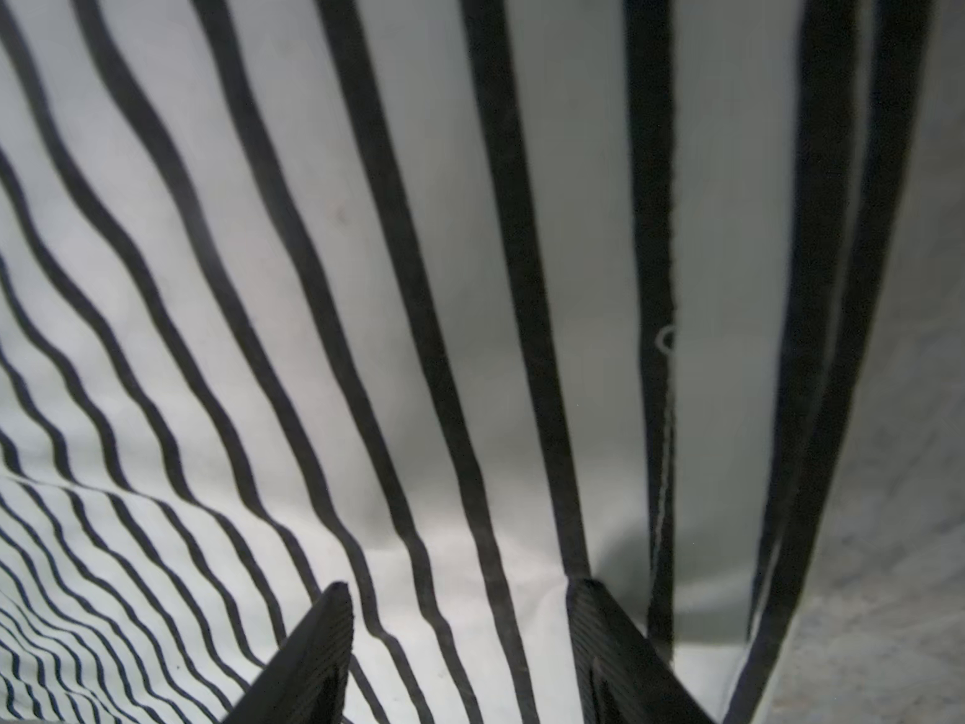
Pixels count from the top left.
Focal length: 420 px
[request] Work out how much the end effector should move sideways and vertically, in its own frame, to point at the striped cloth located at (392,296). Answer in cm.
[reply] left by 1.0 centimetres; up by 6.5 centimetres
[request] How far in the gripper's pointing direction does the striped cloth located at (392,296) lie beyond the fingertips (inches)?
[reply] 0.4 inches
